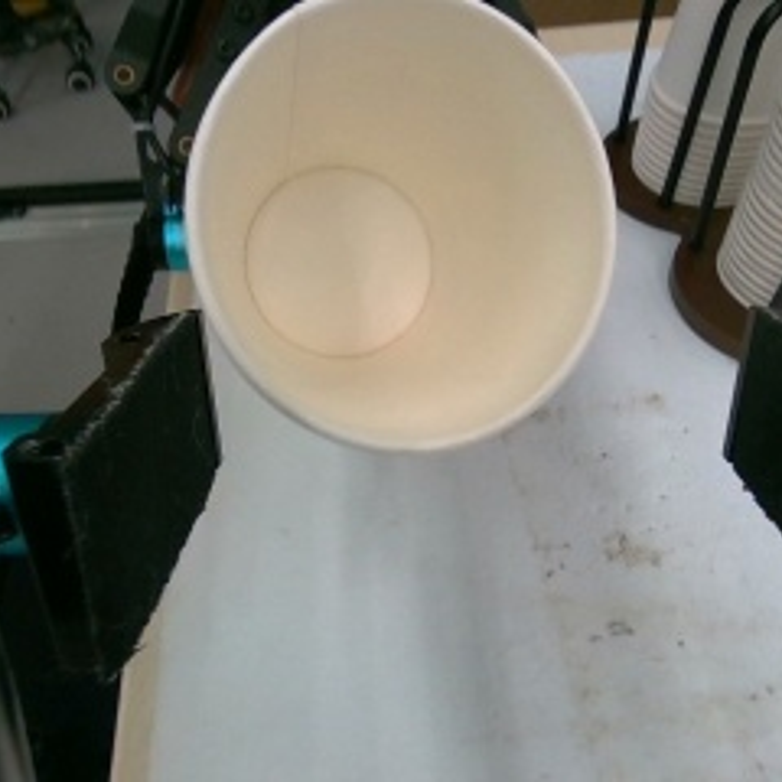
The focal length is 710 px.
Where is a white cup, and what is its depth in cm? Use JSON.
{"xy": [399, 190], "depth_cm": 16.1}
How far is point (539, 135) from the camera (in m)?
0.13
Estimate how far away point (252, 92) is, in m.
0.12
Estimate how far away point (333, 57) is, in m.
0.12
